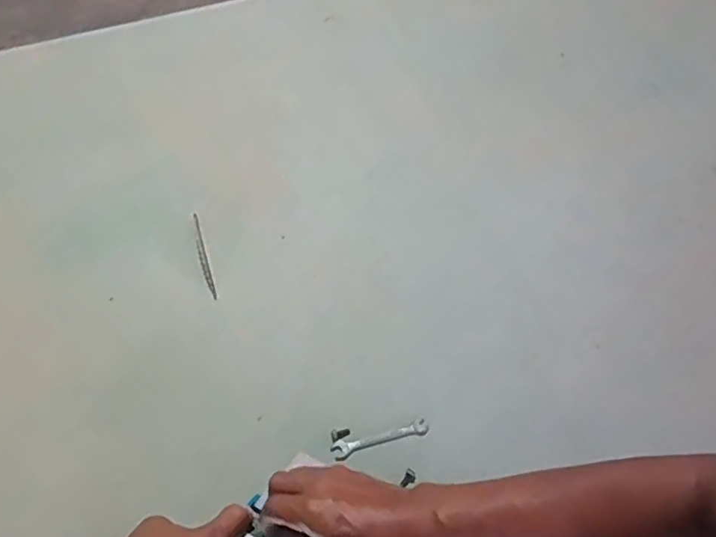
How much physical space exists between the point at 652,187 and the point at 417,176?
1.180 ft

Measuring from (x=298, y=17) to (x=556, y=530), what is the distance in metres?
0.96

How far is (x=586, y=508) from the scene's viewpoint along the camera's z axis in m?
0.43

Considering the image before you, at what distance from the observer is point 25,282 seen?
0.73 m

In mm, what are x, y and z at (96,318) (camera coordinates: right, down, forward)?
(-321, 61, 735)

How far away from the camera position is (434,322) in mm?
767

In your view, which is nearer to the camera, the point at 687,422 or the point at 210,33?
the point at 687,422

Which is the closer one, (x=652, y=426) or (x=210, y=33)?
(x=652, y=426)

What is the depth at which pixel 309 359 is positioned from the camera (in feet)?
2.44

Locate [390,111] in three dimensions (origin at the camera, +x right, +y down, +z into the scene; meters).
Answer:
(0.057, -0.267, 0.980)

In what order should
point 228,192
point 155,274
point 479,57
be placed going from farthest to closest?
point 479,57, point 228,192, point 155,274

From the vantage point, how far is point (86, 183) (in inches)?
33.04

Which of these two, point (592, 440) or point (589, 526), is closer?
point (589, 526)

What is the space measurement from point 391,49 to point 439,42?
0.09 metres

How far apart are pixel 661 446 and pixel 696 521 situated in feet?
0.98

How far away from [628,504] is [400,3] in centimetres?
95.0

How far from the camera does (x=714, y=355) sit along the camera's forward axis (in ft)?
2.37

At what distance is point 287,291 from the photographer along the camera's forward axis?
79.8cm

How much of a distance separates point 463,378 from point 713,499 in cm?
35.1

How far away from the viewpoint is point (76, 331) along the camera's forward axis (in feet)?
2.39

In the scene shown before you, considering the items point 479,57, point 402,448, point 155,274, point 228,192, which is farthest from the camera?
point 479,57

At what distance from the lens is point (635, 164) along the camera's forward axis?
869 millimetres

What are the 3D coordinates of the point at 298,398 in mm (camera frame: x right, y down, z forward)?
(-73, 160, 719)
